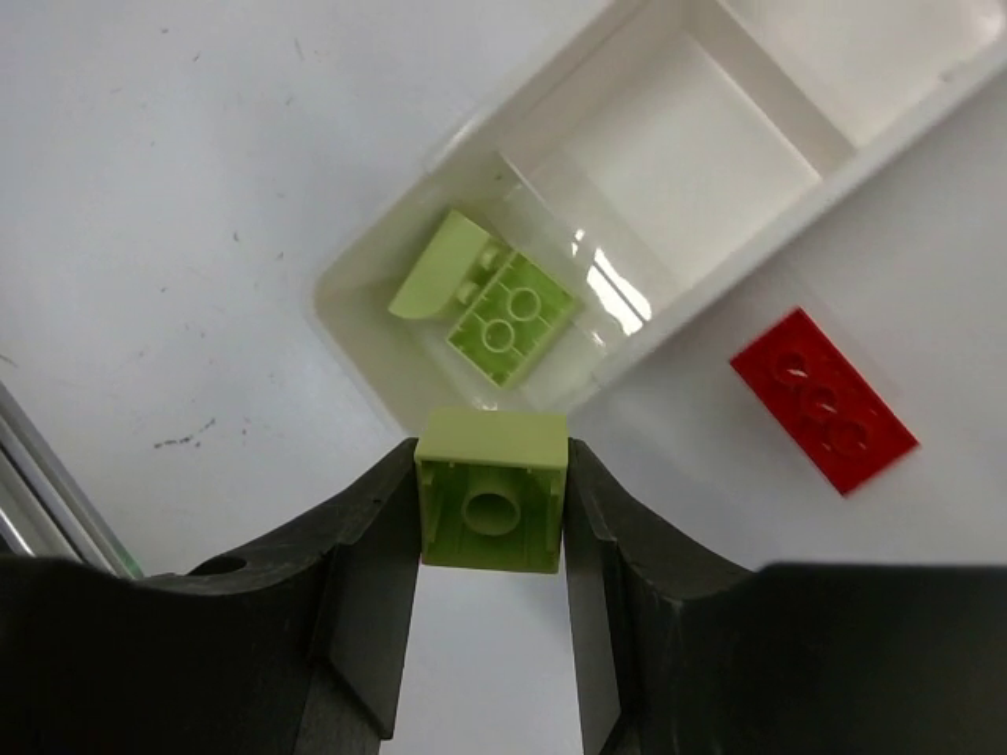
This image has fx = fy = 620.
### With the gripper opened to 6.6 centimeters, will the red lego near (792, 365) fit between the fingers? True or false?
True

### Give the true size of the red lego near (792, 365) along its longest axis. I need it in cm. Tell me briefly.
End to end, the red lego near (792, 365) spans about 6 centimeters.

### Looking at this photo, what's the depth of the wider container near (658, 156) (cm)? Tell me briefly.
The depth of the wider container near (658, 156) is 24 centimeters.

